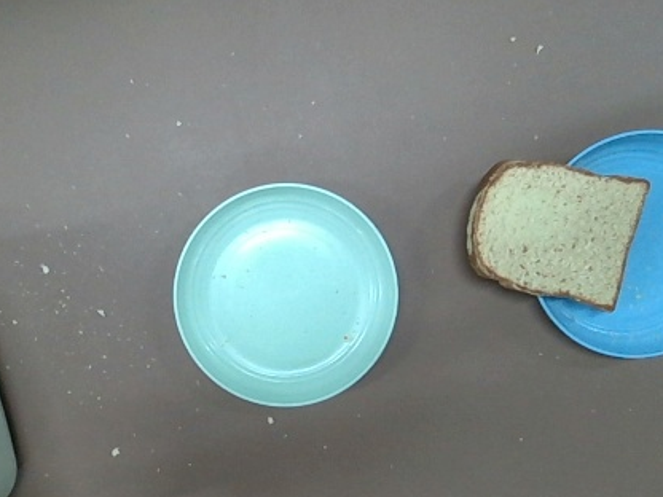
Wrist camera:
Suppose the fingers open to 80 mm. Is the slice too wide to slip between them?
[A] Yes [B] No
[A]
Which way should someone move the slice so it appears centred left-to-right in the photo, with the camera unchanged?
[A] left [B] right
[A]
